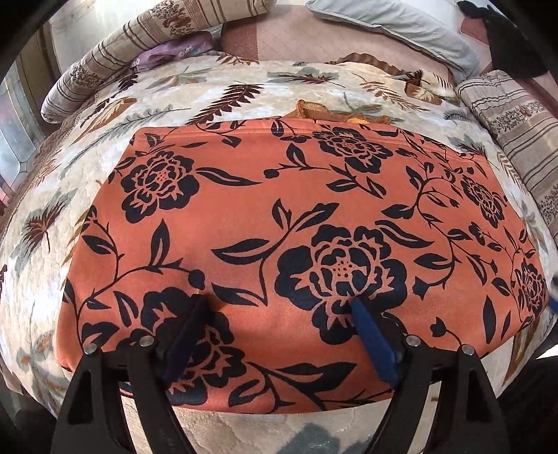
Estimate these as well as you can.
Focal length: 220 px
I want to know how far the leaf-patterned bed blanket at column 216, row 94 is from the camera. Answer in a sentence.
Measured from the camera, the leaf-patterned bed blanket at column 216, row 94 is 28.1 centimetres away.
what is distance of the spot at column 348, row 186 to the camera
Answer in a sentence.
From where the picture was taken, the spot at column 348, row 186 is about 15.0 centimetres away.
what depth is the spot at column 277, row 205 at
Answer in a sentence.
The spot at column 277, row 205 is at a depth of 13.7 centimetres.
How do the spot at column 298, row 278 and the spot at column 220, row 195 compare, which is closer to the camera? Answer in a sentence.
The nearer to the camera, of the spot at column 298, row 278 and the spot at column 220, row 195, is the spot at column 298, row 278.
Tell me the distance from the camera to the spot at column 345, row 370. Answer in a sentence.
Looking through the camera, the spot at column 345, row 370 is about 8.8 centimetres away.
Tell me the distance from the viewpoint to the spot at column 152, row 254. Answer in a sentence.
The spot at column 152, row 254 appears at a camera distance of 11.6 centimetres.
